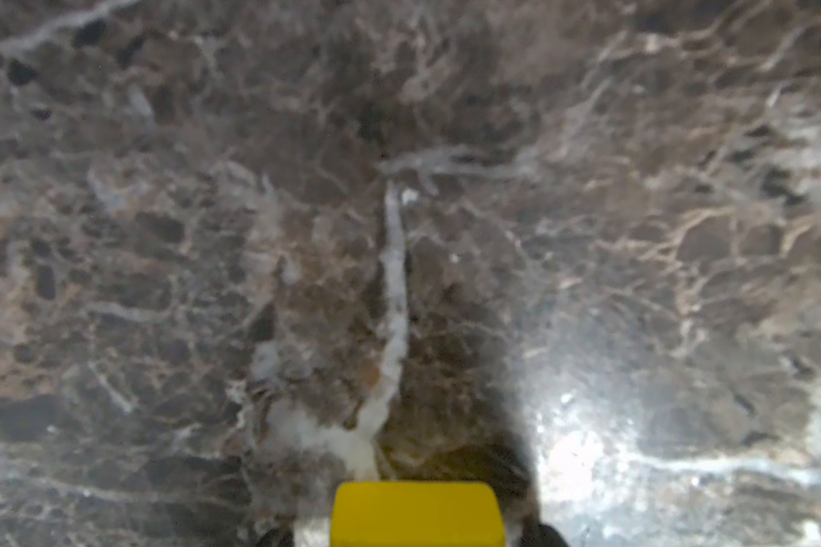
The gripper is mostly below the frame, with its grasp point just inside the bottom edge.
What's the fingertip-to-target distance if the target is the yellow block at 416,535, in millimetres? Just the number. 23
